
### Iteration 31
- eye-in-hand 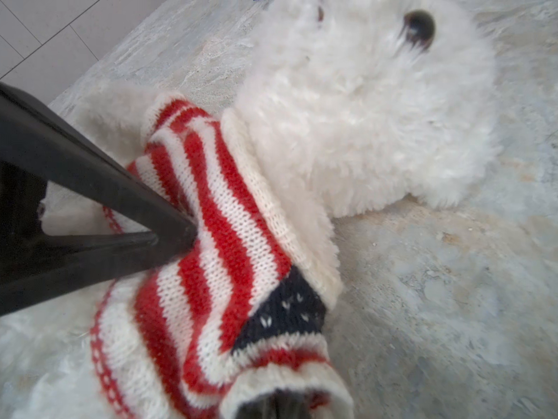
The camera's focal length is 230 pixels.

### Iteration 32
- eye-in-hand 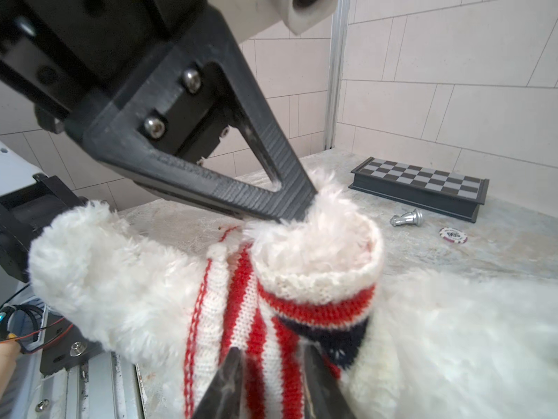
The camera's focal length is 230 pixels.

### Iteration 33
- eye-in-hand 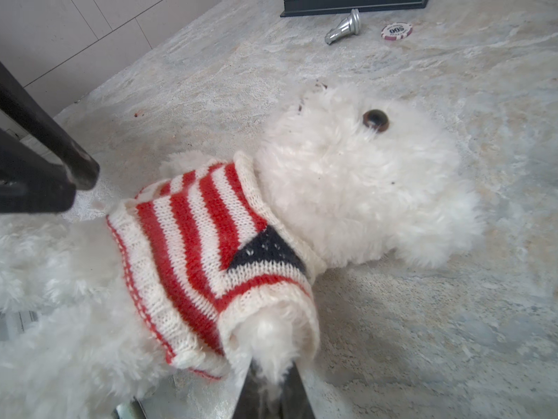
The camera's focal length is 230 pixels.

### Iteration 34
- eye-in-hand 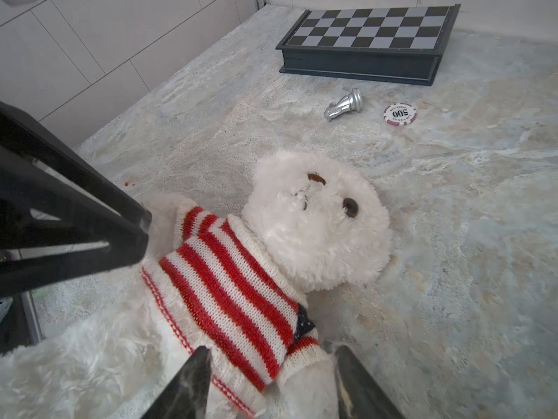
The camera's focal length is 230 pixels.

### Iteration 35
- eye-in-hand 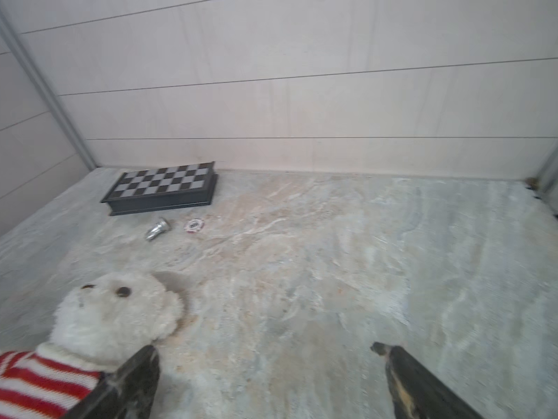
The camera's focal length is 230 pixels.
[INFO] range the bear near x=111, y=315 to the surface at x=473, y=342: 17 inches
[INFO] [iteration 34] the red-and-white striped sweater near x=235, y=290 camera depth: 6 inches
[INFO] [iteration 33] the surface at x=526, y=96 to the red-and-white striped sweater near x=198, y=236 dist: 13 inches
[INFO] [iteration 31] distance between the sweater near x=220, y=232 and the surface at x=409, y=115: 4 inches
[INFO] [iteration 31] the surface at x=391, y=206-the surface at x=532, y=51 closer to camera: the surface at x=391, y=206
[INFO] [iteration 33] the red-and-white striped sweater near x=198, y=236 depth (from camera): 5 inches
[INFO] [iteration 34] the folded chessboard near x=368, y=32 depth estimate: 15 inches
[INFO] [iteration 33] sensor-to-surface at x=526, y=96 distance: 10 inches
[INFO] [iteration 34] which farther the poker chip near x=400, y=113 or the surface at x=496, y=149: the poker chip near x=400, y=113
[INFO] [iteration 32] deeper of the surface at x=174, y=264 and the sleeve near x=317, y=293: the surface at x=174, y=264
